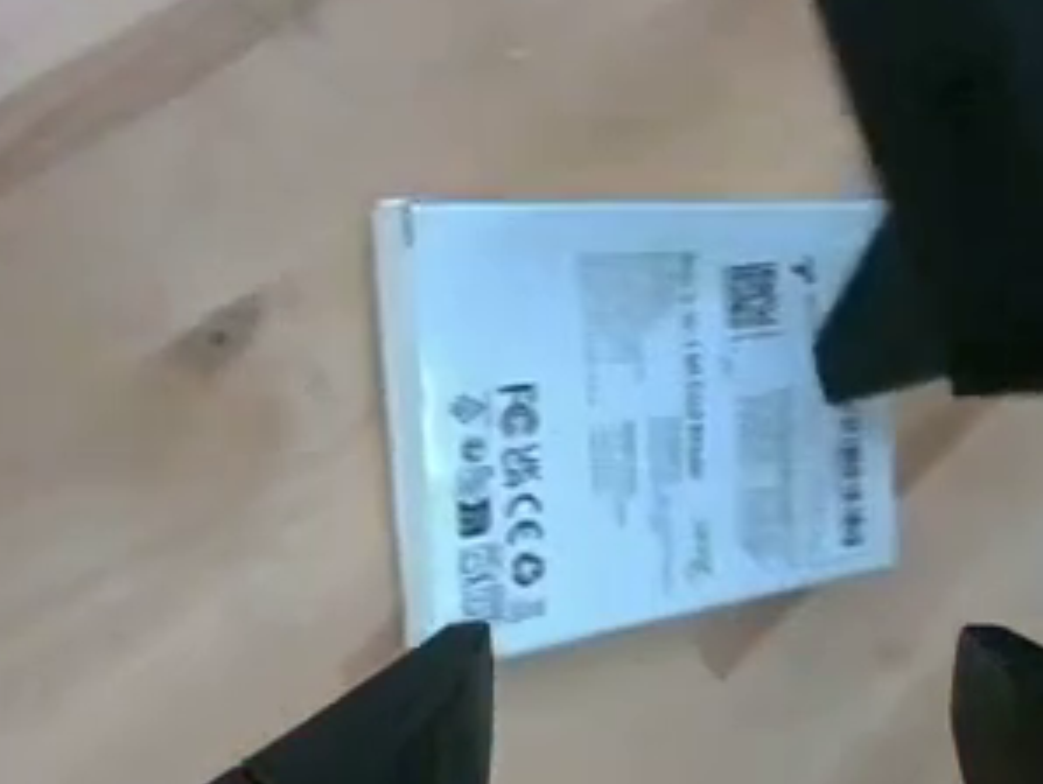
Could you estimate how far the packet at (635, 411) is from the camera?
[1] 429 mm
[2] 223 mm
[2]

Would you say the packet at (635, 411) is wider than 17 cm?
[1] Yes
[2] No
[2]

